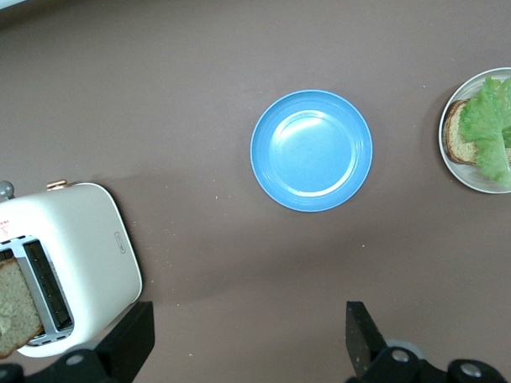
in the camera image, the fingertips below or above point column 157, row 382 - above
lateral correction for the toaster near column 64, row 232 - left
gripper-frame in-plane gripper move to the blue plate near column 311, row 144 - 8 cm to the right / 10 cm up
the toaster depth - 44 cm
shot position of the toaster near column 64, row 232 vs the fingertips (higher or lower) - higher
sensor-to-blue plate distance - 55 cm
